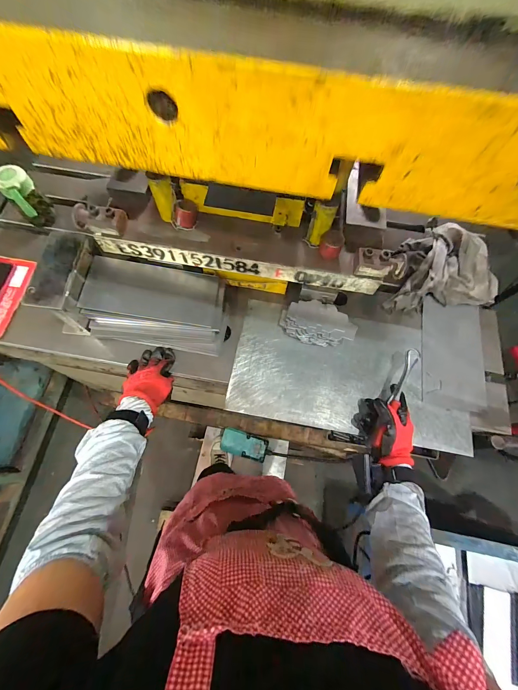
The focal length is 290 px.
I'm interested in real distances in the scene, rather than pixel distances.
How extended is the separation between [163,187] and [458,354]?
0.70 metres

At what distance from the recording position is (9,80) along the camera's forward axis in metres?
0.21

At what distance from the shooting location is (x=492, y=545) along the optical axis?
818 mm

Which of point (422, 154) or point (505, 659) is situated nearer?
point (422, 154)

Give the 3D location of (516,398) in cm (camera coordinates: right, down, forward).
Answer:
(92.2, 19.3, 103.1)

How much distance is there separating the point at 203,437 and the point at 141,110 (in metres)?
1.32

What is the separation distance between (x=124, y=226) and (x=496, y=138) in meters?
0.58

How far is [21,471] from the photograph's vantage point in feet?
4.37

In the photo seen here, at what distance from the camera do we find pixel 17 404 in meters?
1.28

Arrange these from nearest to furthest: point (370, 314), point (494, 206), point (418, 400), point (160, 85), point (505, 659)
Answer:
point (160, 85) < point (494, 206) < point (418, 400) < point (370, 314) < point (505, 659)

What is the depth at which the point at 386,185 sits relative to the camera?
236 mm

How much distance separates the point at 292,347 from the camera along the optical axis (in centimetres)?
63.6

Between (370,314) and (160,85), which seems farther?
(370,314)

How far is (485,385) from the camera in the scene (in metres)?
0.64

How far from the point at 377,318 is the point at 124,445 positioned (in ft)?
1.91

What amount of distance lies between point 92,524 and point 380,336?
60.2cm

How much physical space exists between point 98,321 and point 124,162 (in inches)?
16.65

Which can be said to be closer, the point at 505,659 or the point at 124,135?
the point at 124,135

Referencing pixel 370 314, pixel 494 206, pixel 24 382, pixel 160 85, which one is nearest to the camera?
pixel 160 85

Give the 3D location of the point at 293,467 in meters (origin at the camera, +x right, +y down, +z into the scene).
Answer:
(0.155, 0.557, 1.312)

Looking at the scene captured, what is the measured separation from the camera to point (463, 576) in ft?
3.50

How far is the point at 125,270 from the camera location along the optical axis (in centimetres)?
61.1

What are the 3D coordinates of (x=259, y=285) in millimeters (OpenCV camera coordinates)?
(1, -135, 647)
